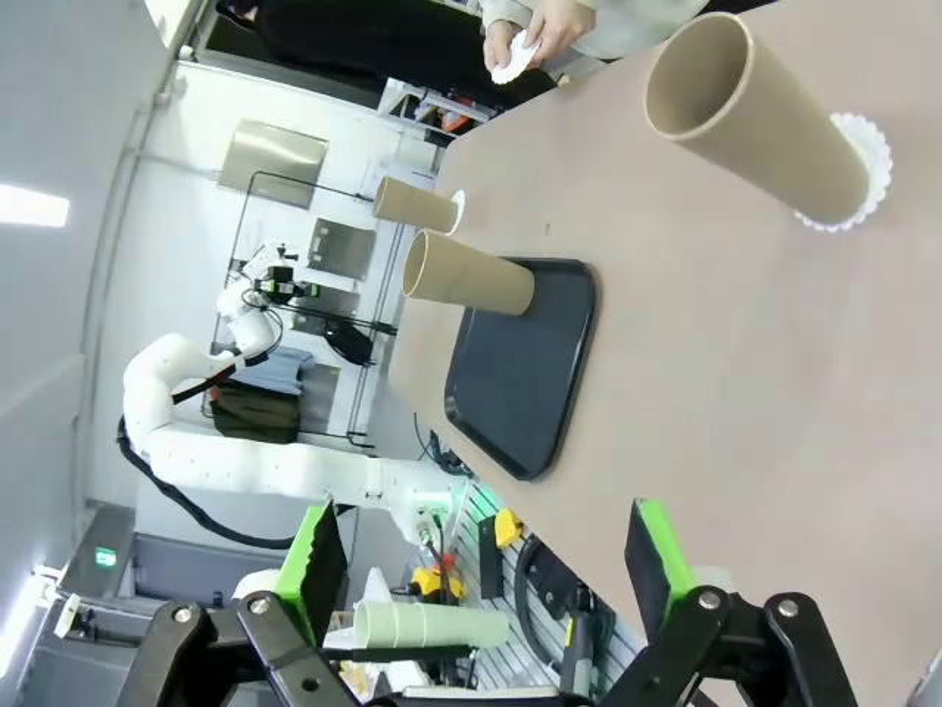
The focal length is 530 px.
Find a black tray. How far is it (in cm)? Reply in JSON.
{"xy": [511, 382], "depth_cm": 70.1}
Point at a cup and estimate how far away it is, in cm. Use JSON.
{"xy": [724, 67], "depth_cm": 27.3}
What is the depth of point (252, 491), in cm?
98.5
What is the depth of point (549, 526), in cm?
56.2
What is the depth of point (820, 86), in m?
0.32
